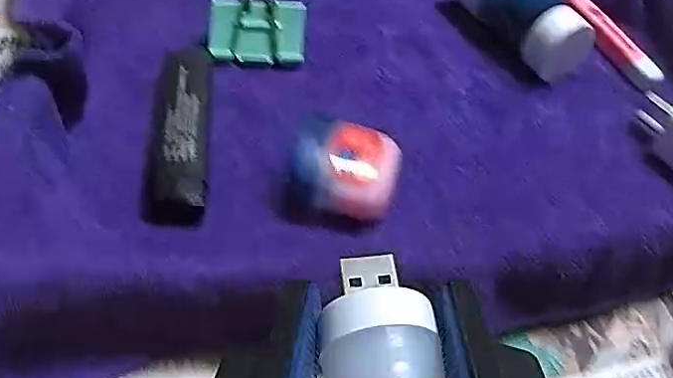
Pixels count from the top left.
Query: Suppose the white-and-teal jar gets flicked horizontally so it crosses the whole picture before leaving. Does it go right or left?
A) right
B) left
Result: B
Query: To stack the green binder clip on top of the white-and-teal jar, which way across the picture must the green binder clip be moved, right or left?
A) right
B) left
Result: A
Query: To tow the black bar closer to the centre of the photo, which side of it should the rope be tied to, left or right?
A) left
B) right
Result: B
